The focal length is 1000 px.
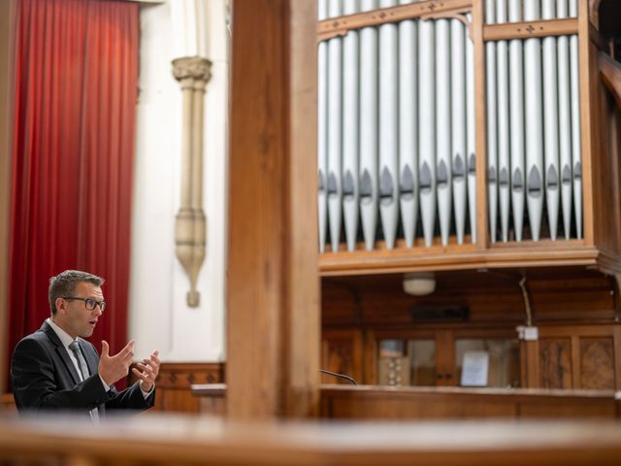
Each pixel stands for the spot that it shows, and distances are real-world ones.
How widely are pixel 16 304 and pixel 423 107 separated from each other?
3.00 meters

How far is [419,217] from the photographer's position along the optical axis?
251 inches

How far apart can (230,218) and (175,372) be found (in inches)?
174

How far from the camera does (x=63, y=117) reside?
7.11m

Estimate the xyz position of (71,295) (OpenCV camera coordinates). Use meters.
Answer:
(-1.10, 0.29, 4.59)

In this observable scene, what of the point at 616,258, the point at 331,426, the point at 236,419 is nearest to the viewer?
the point at 331,426

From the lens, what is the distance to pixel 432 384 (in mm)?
6863

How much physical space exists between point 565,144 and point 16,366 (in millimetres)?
3523

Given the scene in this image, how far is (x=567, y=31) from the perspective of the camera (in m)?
6.18

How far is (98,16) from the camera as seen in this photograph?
7324 millimetres

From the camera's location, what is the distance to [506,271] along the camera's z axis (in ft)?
20.4

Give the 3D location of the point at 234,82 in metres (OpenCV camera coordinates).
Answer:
(-0.21, -0.42, 2.80)

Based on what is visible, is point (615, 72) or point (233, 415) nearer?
point (233, 415)

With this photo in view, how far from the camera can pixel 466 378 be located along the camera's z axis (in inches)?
261

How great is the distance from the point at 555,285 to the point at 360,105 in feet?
5.74

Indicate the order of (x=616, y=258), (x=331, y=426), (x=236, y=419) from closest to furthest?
(x=331, y=426) → (x=236, y=419) → (x=616, y=258)

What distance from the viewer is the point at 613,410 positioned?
2689 mm

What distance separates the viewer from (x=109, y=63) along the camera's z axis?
7293mm

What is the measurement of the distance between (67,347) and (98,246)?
8.69 feet

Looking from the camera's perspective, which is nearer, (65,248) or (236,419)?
(236,419)

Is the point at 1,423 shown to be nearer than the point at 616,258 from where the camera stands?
Yes

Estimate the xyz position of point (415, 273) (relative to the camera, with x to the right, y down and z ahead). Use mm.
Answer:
(673, 257, 6375)

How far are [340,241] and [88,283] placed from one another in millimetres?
2291
